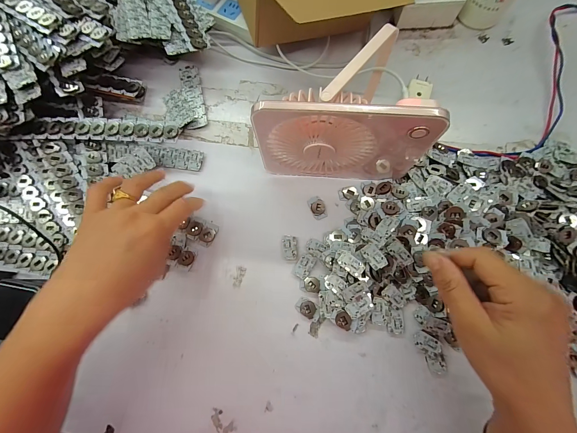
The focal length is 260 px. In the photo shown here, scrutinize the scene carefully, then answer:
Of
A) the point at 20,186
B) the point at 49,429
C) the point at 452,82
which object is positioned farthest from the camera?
the point at 452,82

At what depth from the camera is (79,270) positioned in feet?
0.682

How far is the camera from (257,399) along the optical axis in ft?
0.932

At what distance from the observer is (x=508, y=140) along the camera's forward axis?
1.146 feet

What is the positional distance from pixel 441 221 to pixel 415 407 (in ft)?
0.674

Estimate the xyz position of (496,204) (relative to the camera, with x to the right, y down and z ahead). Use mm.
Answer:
(250, -15, 309)

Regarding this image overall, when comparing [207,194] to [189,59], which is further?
[189,59]

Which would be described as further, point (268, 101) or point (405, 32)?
point (405, 32)

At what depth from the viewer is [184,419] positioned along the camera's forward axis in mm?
284

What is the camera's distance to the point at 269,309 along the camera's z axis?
30.8 centimetres

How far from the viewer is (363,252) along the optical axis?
29.7 centimetres

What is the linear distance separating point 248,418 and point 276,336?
88 mm

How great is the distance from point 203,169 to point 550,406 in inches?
15.70

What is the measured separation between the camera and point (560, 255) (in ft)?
0.937

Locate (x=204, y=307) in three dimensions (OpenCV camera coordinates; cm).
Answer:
(-10.1, 11.0, 31.0)

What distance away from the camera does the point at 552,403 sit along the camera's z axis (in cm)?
17.7

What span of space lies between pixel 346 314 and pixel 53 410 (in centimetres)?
27.3

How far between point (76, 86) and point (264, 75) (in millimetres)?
248

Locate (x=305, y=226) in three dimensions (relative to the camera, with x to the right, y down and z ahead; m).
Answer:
(0.021, 0.012, 0.328)

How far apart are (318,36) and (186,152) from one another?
265 mm

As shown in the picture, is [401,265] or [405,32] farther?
[405,32]

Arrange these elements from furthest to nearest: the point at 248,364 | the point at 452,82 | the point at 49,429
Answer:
the point at 452,82, the point at 248,364, the point at 49,429

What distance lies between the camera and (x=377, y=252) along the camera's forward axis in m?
0.292
